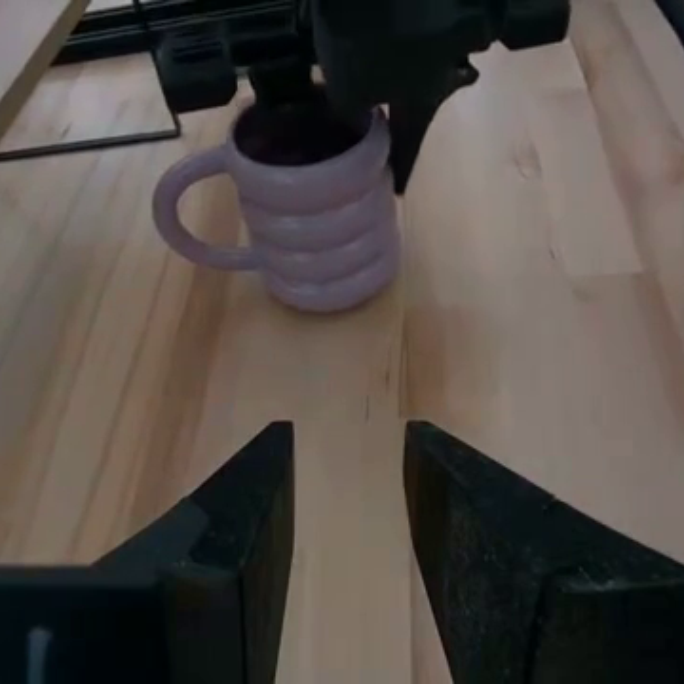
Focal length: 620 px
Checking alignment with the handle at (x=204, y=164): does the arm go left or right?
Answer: left
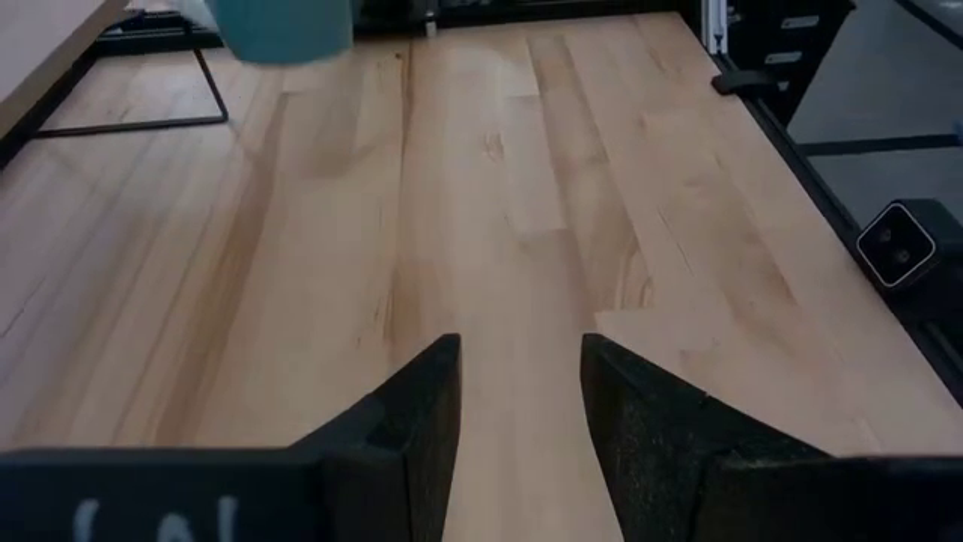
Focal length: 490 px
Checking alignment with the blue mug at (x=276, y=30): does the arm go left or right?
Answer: left
